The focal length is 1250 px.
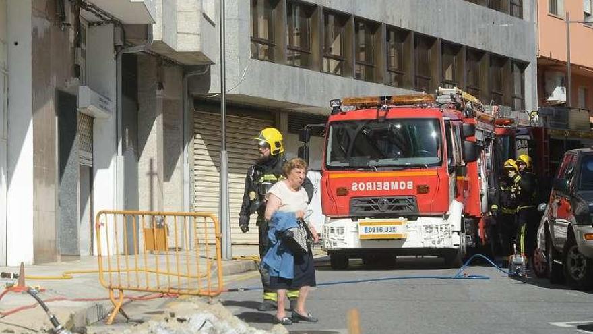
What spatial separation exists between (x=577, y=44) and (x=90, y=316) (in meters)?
38.6

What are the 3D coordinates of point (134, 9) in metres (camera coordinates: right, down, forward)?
(-2.87, -2.80, 22.17)

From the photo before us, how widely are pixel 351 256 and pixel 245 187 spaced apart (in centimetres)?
718

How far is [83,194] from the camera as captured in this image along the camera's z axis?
2428 cm

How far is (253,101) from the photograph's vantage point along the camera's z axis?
31.5 meters

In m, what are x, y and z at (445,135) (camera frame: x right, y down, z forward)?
(2.38, -0.50, 19.98)

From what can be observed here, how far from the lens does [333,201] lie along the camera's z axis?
20.0 meters

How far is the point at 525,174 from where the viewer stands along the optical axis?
20281 mm

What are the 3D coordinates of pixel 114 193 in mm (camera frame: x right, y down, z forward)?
(-3602, 533, 24719)

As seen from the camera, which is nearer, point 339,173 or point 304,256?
point 304,256

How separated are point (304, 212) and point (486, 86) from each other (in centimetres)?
3068

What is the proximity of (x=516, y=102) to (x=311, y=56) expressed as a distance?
1331 cm

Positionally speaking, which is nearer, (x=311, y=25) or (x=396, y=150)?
(x=396, y=150)

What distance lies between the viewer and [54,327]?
31.7 feet

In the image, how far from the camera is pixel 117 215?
12398 millimetres

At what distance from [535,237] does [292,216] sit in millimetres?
9415

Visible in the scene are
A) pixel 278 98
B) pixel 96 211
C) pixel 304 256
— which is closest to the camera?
pixel 304 256

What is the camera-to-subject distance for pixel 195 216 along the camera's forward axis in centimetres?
1148

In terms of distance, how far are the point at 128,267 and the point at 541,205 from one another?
7.99m

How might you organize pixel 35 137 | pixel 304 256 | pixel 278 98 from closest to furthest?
pixel 304 256 → pixel 35 137 → pixel 278 98

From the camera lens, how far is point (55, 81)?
827 inches

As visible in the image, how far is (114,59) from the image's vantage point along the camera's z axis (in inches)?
971
